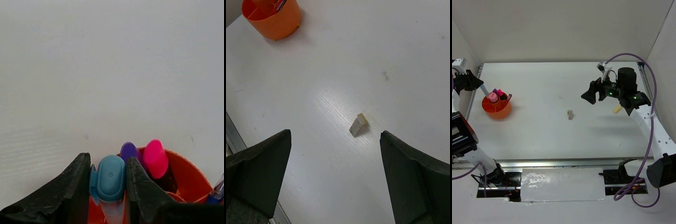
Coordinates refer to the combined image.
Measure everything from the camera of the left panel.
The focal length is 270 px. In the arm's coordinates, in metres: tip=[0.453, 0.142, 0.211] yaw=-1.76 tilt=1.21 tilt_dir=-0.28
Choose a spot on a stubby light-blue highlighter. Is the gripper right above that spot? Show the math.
Stubby light-blue highlighter: at (108, 181)
Going straight down, the gripper lands at: (107, 162)
Error right in the image ≈ -0.002 m
Error up in the image ≈ -0.013 m
Image right, in the arm's axes = (cos(yaw), sin(yaw)) = (cos(-1.76), sin(-1.76)) = (-0.188, -0.982)
Image up, in the arm's axes = (-sin(yaw), cos(yaw)) = (0.982, -0.188)
Move = error right * image right + error up * image up = -0.002 * (-0.188, -0.982) + (-0.013) * (0.982, -0.188) = (-0.012, 0.004) m
New position = tip + move = (0.453, 0.142) + (-0.012, 0.004) = (0.441, 0.146) m
Length of the move = sqrt((-0.012)^2 + 0.004^2) = 0.013 m
Lined up (within 0.02 m)? 0.013 < 0.02, so yes
